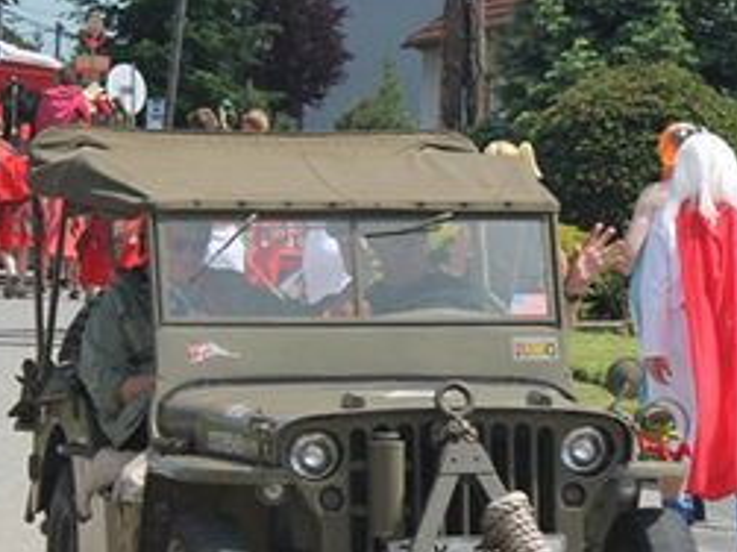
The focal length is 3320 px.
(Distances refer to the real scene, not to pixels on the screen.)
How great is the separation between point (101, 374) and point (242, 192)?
0.80m

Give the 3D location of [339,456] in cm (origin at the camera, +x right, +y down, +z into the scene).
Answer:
(-9, 54, 990)

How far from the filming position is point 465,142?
40.4 ft

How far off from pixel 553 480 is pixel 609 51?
119 ft

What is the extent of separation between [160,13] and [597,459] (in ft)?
182

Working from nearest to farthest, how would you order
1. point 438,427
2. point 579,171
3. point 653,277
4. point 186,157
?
point 438,427 < point 186,157 < point 653,277 < point 579,171

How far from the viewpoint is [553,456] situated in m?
10.1

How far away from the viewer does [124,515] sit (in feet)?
35.3

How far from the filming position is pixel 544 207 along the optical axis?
37.7 ft

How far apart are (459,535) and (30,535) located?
6.85 metres

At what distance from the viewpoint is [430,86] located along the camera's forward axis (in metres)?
78.9

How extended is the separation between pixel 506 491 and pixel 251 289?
5.03 ft

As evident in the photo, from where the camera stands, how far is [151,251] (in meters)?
11.1

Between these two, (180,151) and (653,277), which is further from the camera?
(653,277)

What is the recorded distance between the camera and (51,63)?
159 feet

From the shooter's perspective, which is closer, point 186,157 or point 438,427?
point 438,427

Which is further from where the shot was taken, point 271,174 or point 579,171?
point 579,171

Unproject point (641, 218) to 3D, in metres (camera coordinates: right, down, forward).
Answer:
(1.33, -0.28, 16.09)

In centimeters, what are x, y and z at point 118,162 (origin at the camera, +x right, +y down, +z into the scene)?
(-87, -40, 1166)

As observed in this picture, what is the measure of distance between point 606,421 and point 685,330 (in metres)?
5.56

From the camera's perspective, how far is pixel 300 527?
32.6 feet

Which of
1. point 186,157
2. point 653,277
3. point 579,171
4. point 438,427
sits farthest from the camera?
point 579,171

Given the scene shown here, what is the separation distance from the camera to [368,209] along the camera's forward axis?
1128cm
